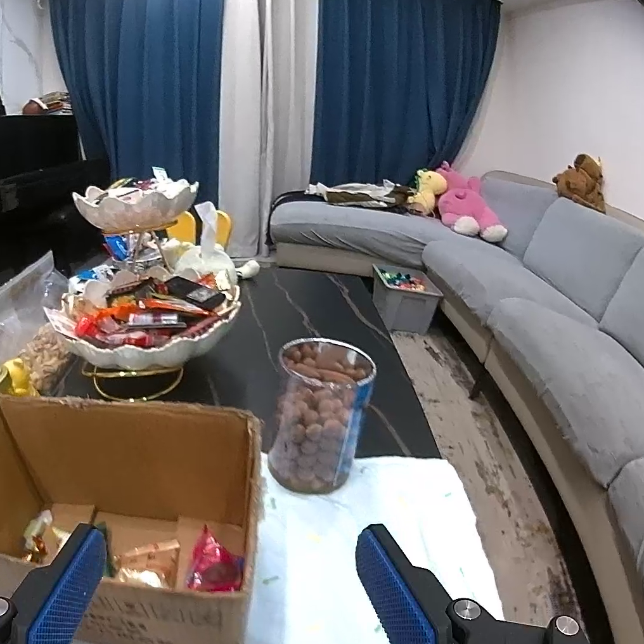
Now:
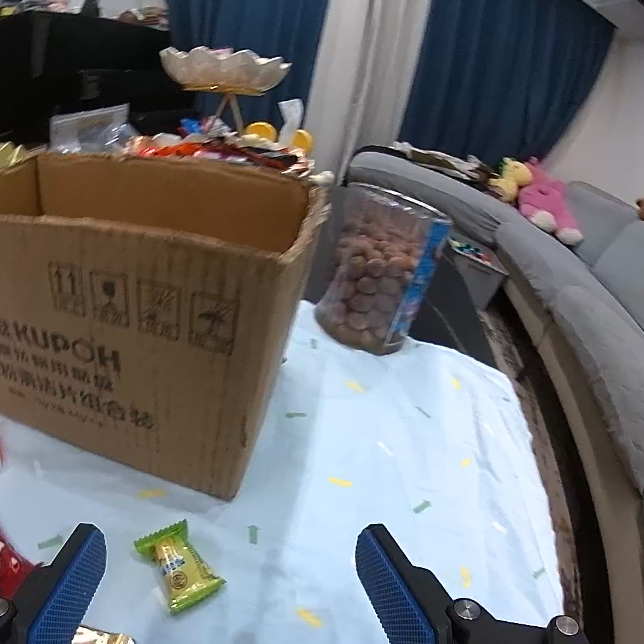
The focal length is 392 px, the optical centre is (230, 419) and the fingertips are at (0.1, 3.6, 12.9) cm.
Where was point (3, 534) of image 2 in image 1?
out of view
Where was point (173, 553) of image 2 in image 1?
out of view
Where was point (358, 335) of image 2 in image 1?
[309, 484]
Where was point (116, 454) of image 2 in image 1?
out of view
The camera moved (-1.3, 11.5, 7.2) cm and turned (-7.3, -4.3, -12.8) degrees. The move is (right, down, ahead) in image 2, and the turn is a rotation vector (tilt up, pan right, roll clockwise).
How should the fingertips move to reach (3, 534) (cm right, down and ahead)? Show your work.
In image 1: out of view, so can't triangulate
Depth by eye: about 18.2 cm
Right of the camera: about -12.5 cm
Down from the camera: about 6.3 cm
From the fingertips = (right, down, depth) - fingertips = (-12.5, 6.3, 18.2) - (0.1, 3.6, 12.9) = (-12.6, 2.7, 5.3) cm
Between the fingers? no
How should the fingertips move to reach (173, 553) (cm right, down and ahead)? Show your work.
In image 1: out of view, so can't triangulate
Depth by eye: about 18.8 cm
Right of the camera: about -2.9 cm
Down from the camera: about 6.7 cm
From the fingertips = (right, down, depth) - fingertips = (-2.9, 6.7, 18.8) - (0.1, 3.6, 12.9) = (-3.0, 3.1, 5.9) cm
Between the fingers? no
